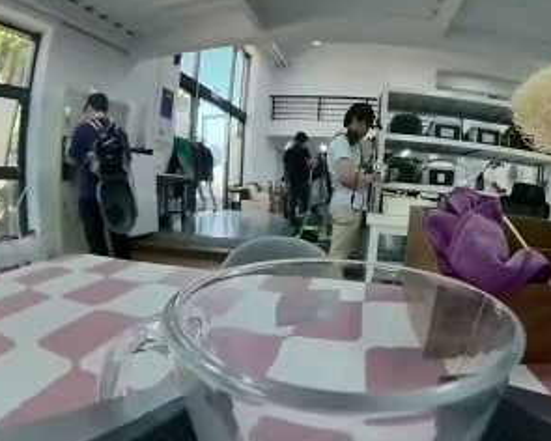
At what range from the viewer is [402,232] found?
4.900 feet

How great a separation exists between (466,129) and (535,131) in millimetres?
2818

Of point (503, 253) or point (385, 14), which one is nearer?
point (503, 253)

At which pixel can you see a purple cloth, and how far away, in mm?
(477, 247), 160 mm

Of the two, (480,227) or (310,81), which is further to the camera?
(310,81)

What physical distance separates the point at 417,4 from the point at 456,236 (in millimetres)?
3291

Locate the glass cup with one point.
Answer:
(335, 413)

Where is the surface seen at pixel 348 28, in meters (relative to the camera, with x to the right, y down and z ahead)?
(0.707, -2.115, 2.722)

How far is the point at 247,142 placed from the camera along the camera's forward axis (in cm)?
761.8

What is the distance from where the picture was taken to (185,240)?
3.45 meters

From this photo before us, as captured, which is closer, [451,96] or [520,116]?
[520,116]

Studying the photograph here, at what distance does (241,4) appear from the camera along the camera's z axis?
2.48 m

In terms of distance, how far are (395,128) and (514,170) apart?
3.85 metres

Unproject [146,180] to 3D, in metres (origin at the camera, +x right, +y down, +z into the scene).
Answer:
(-1.639, -0.518, 3.553)

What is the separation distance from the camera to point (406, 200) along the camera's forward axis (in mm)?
2086

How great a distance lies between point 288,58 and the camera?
692.5cm

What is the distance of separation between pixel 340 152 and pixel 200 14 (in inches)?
99.50

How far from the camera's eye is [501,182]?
4.40 meters

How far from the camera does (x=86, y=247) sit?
9.153 ft
